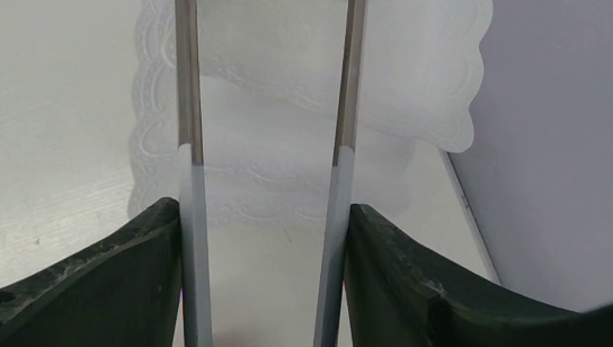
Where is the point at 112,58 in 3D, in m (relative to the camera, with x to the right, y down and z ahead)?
(-0.186, -0.110, 0.447)

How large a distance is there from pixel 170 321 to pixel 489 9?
207mm

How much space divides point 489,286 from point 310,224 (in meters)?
0.398

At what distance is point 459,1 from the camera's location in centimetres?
23.7

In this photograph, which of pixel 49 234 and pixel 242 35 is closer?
pixel 242 35

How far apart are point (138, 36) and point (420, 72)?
324 millimetres

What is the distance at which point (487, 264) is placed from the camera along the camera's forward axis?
1.783ft

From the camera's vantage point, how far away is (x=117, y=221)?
0.438 metres

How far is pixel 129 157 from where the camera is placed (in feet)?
1.457

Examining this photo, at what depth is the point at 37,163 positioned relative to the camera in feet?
1.387

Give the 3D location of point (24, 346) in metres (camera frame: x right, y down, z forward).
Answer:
(-0.031, 0.019, 0.052)

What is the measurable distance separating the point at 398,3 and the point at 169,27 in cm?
29.6

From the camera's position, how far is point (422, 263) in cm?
9.5

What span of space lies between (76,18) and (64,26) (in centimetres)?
1.3

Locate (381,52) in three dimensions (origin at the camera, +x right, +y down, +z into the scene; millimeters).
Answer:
(35, -57, 228)

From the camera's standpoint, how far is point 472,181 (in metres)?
0.559

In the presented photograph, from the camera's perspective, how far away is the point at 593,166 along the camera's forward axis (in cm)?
42.1

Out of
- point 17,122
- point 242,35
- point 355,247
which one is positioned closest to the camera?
point 355,247

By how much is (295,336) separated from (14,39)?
0.384 meters

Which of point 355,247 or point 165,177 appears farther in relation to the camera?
point 165,177

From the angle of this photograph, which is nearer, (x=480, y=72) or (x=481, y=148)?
(x=480, y=72)

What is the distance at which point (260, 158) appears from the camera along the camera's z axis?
1.090 ft

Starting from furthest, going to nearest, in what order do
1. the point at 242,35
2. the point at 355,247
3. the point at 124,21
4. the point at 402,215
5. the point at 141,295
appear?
1. the point at 402,215
2. the point at 124,21
3. the point at 242,35
4. the point at 355,247
5. the point at 141,295
